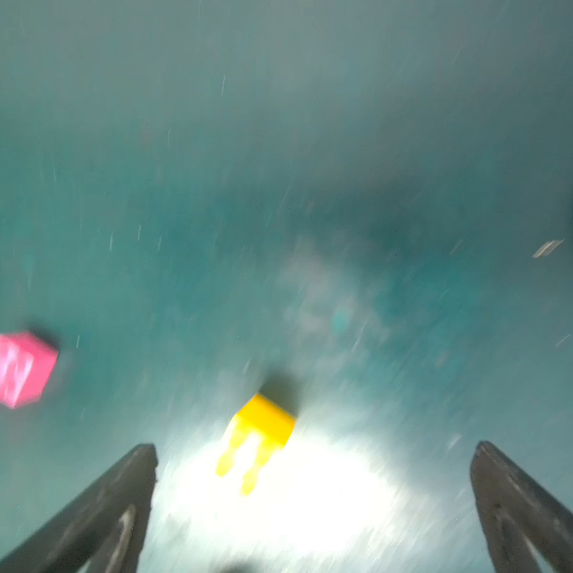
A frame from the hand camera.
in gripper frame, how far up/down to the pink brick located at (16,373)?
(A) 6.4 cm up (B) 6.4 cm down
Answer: B
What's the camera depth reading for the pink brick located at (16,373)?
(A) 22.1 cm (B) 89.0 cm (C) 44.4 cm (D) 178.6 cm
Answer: A
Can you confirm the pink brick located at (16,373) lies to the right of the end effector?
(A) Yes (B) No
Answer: B
